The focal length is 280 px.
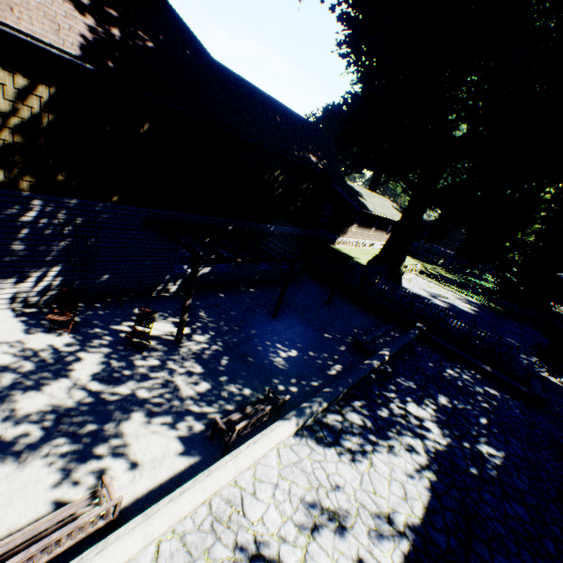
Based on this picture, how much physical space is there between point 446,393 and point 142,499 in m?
9.59

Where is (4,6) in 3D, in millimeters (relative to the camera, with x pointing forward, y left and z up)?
(5867, 5766, 5730)

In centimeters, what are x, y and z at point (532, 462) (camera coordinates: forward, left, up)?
(801, -714, -514)

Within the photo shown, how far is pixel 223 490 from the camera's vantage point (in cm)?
473

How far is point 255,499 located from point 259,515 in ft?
0.83

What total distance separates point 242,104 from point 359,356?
1173 cm

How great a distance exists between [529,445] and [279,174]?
1360 centimetres

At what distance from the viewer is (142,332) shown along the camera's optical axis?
8430mm

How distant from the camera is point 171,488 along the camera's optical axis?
541cm

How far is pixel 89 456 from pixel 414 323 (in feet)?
52.4

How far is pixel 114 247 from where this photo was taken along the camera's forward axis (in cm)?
956

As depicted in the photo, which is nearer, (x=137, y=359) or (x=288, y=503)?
(x=288, y=503)

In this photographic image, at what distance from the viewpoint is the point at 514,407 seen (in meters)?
10.6

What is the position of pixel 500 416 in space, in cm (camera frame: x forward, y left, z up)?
(969, -755, -465)

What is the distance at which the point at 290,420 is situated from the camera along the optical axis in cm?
610

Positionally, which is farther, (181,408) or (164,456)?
(181,408)

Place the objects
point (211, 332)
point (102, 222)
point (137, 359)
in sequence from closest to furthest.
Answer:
point (137, 359) → point (102, 222) → point (211, 332)

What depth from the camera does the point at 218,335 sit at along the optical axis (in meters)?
10.4

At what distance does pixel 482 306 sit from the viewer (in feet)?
85.5

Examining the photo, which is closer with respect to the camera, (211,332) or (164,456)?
(164,456)

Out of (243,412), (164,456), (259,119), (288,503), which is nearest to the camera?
(288,503)

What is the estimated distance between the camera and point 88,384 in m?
6.85

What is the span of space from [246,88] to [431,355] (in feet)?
47.2
